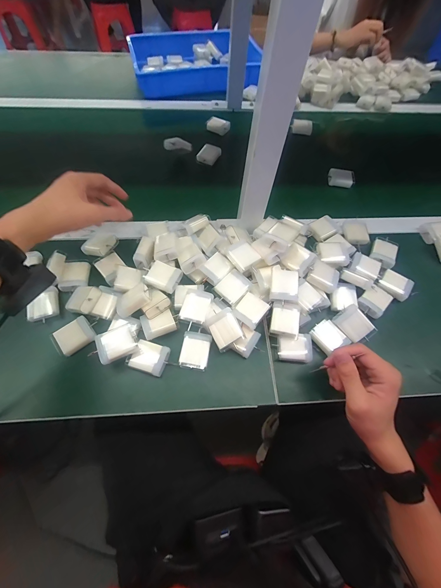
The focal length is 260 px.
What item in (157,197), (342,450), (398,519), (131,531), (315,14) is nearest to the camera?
(315,14)

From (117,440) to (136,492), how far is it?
3.62 inches

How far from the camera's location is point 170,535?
385 mm

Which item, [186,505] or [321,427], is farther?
[321,427]

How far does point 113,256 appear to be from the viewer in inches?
17.41

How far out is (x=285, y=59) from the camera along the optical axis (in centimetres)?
27.7

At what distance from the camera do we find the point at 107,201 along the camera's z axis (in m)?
0.42

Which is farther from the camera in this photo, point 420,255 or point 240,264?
point 420,255

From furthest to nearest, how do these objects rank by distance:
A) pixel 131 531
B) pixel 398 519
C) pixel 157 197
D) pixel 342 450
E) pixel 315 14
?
pixel 157 197, pixel 342 450, pixel 131 531, pixel 398 519, pixel 315 14

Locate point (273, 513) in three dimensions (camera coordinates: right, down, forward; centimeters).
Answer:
(7.4, 30.5, 35.8)

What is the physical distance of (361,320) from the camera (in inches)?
15.26

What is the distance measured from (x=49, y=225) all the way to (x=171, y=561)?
0.47 metres

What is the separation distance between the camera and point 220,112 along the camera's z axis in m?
0.71

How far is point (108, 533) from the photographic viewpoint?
415 millimetres

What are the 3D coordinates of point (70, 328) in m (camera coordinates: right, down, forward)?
(-0.217, 0.050, 0.373)

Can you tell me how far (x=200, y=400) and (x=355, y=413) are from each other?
196 mm

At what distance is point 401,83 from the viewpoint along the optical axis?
78.9 centimetres

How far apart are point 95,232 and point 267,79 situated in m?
0.36

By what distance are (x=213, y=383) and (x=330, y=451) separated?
0.943ft

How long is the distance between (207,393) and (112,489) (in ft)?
0.89

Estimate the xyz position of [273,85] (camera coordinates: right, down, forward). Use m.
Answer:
(0.063, -0.245, 0.303)

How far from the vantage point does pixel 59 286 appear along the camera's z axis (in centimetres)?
41.0

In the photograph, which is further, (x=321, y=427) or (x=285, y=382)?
(x=321, y=427)
